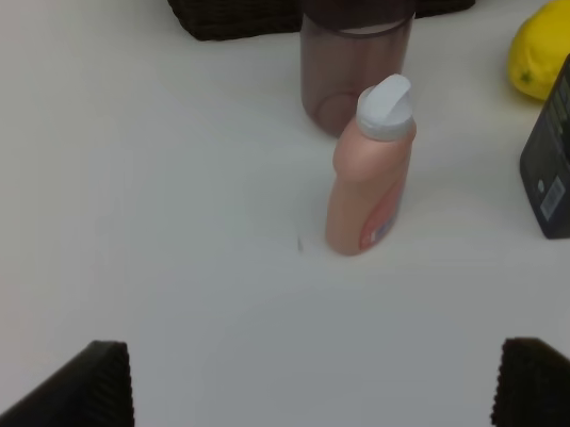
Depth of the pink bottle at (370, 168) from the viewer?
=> Approx. 30.2 centimetres.
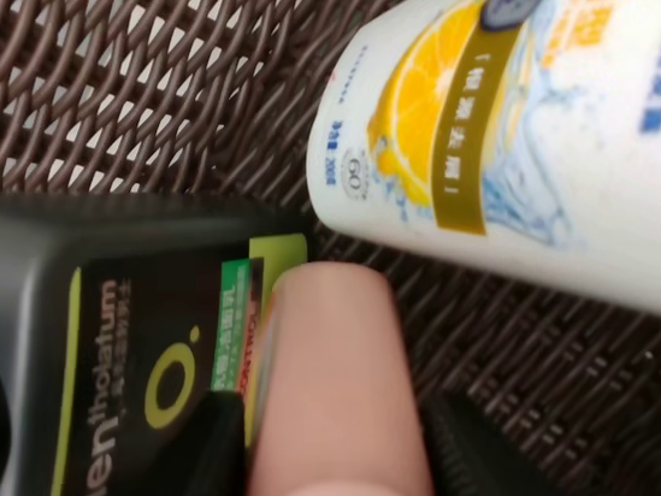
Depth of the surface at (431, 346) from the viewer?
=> Approx. 21.6 centimetres.
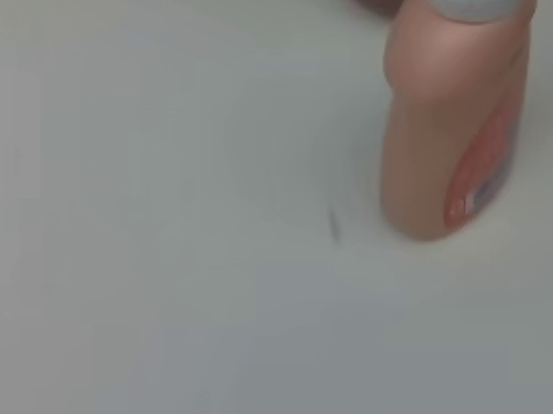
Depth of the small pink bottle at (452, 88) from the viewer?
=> Approx. 29.6 centimetres.
